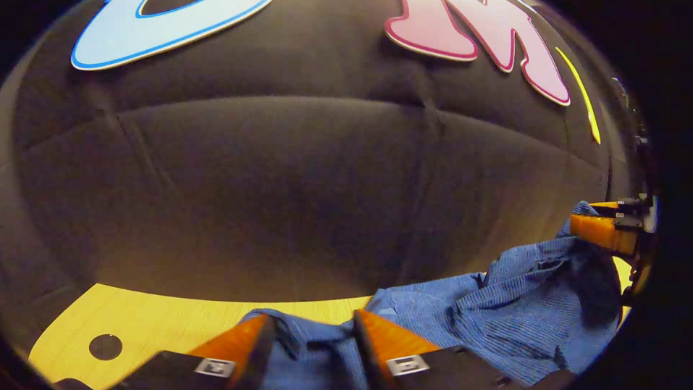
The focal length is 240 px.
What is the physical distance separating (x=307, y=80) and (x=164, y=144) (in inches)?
6.57

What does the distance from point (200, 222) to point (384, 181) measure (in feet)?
0.652

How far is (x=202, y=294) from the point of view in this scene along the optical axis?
0.224 metres

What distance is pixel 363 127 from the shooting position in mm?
221

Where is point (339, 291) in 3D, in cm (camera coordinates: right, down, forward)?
(-0.6, 13.2, 25.8)

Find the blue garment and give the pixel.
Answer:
[499,308]

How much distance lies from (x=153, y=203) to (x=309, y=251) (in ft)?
0.623

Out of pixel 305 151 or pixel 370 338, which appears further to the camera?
pixel 305 151

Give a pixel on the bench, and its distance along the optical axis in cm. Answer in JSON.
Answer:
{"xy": [153, 312], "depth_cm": 18.9}

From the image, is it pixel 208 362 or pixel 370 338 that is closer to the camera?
pixel 208 362

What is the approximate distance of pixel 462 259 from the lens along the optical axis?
0.280m

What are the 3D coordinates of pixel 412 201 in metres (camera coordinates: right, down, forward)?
(0.072, 0.007, 0.245)

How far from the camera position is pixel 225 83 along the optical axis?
0.184 meters

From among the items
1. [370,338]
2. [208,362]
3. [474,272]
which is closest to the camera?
[208,362]

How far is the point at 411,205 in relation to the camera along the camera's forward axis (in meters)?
0.246

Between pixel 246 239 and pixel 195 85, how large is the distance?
7.74 inches

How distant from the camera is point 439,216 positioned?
0.841ft

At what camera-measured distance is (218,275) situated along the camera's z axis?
0.729 ft

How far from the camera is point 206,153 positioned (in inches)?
7.68
